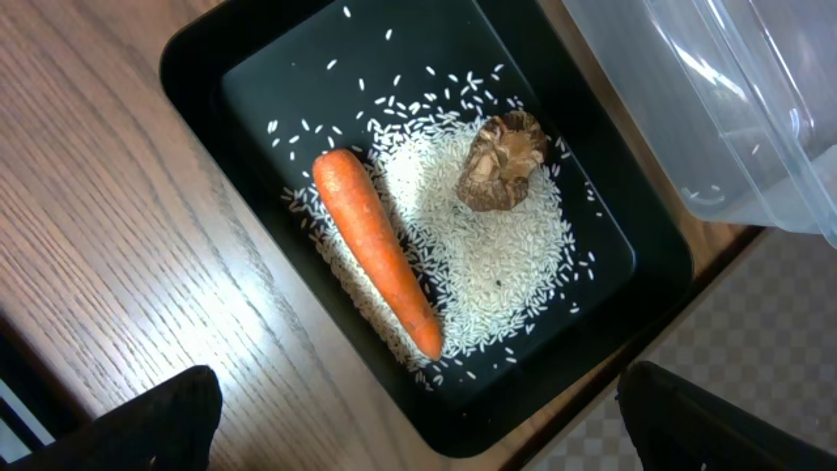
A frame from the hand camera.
Input: The black tray at (242,67) — how much sideways and how much up or down to line up (inches)?
Output: 4.1 inches to the left, then 2.1 inches up
Input: How far from the camera would you say the black tray at (242,67) is (inches)?
Output: Approximately 9.7 inches
Input: What distance separates the carrot at (341,178) from the camera (inches)?
Output: Approximately 8.9 inches
Input: Estimate the sideways and vertical offset of the carrot at (341,178) from the gripper's line of sight. (Unit: inches)
Output: 1.7 inches to the left, then 0.0 inches up
